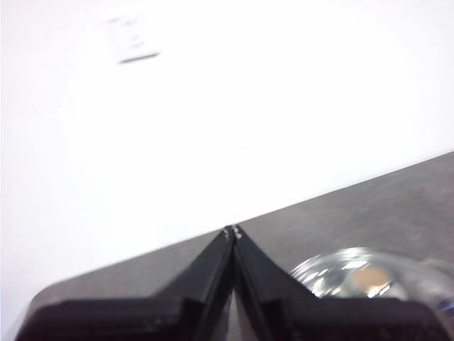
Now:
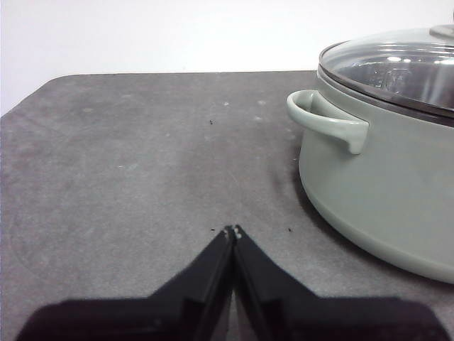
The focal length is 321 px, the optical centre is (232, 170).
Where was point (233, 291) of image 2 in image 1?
on the gripper
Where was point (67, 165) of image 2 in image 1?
out of view
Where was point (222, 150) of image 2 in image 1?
out of view
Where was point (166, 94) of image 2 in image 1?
[142, 291]
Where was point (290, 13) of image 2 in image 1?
[226, 183]
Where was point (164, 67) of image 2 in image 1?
[131, 252]
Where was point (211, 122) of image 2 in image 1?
hidden
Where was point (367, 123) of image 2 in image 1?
out of view
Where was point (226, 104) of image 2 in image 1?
hidden
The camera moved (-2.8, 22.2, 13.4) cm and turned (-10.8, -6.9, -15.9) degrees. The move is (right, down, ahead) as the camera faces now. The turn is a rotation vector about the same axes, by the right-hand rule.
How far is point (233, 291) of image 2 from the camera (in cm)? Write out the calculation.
Same point in image 1: it moves with the camera, so can't triangulate
Estimated depth ≈ 12.2 cm
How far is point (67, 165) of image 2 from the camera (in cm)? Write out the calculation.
Same point in image 1: out of view, so can't triangulate
Estimated depth ≈ 40.2 cm
